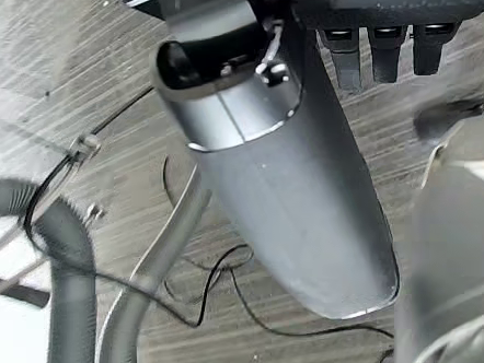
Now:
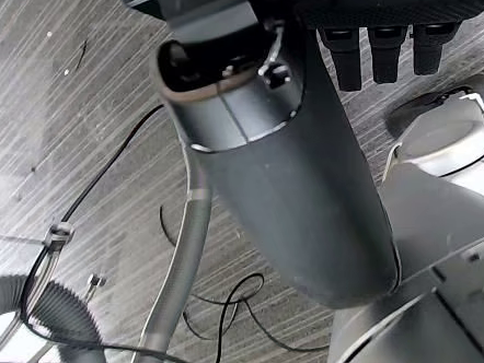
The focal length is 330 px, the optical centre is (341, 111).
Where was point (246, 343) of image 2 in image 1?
[220, 314]
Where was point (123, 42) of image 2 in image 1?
out of view
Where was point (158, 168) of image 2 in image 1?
hidden
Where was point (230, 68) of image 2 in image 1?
on the gripper
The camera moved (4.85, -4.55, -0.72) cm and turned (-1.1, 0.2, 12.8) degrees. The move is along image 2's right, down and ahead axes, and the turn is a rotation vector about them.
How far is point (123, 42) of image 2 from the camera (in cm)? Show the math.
Same point in image 1: out of view, so can't triangulate
Estimated depth: about 73.1 cm
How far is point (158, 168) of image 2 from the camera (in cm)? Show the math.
Same point in image 1: hidden, so can't triangulate
Estimated depth: about 76.5 cm
